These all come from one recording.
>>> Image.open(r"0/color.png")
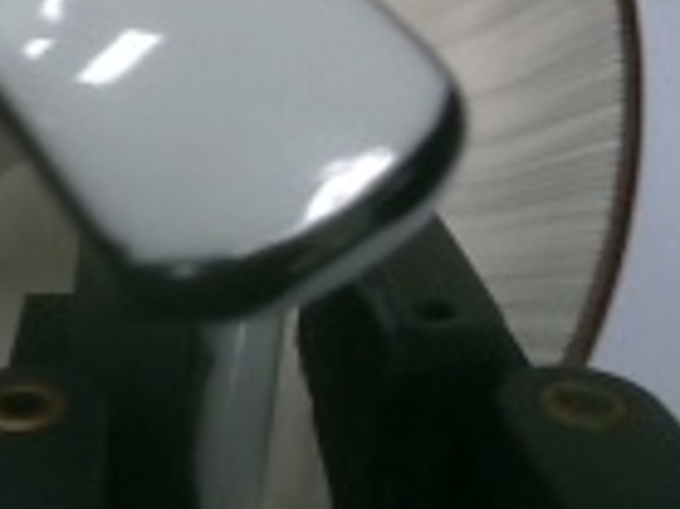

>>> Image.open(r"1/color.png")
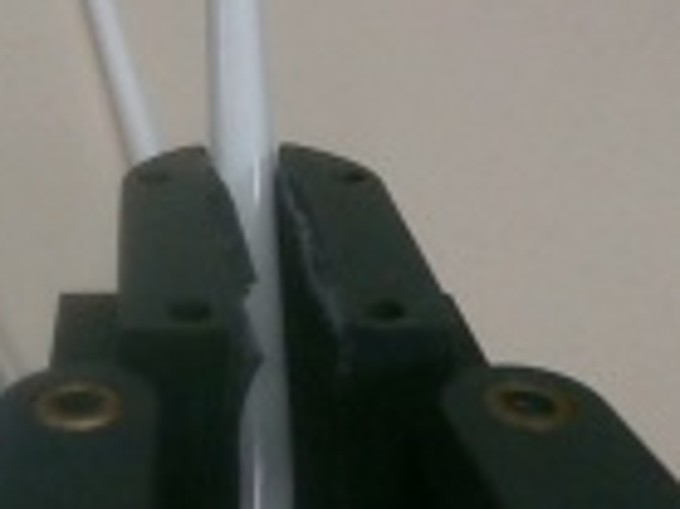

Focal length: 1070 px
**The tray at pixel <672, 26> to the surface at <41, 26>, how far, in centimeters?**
Approximately 17.3 centimetres.

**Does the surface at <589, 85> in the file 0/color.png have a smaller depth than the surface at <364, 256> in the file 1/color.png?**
No.

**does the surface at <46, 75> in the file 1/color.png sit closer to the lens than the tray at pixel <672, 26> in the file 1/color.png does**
Yes.

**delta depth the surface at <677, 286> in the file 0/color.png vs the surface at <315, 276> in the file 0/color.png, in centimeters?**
Approximately 10.8 centimetres.

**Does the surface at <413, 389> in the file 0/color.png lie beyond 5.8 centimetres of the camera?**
Yes.

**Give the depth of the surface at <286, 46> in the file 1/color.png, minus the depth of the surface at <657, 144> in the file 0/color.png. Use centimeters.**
7.9 centimetres.

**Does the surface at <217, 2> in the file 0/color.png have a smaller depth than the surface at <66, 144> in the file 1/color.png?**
Yes.

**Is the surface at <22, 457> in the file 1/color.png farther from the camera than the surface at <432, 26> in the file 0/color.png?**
No.

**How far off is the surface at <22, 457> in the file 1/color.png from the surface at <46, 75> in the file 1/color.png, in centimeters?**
Approximately 15.6 centimetres.

